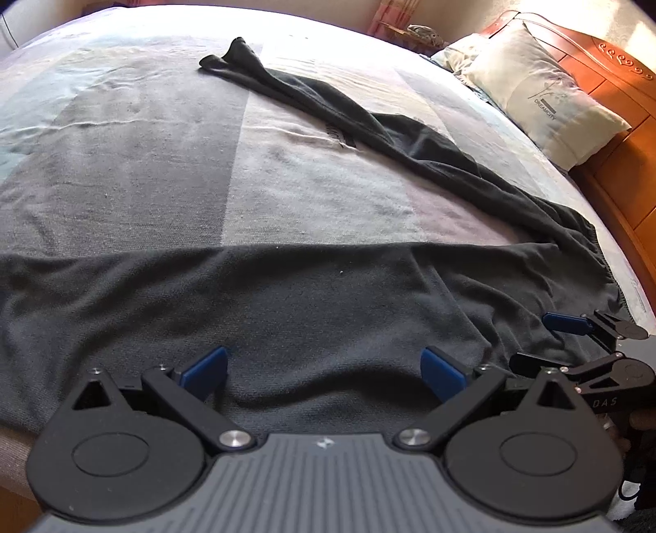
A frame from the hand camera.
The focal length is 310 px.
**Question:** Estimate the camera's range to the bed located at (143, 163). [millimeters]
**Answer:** The camera is 213 mm from the bed located at (143, 163).

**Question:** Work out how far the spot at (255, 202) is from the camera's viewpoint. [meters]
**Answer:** Depth: 0.224 m.

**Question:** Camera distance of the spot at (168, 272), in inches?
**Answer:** Somewhere near 6.5 in.

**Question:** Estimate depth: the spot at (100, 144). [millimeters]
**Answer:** Depth: 211 mm.

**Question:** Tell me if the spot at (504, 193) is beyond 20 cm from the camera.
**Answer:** yes

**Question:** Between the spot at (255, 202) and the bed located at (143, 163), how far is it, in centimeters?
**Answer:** Roughly 10.8 cm in a straight line.

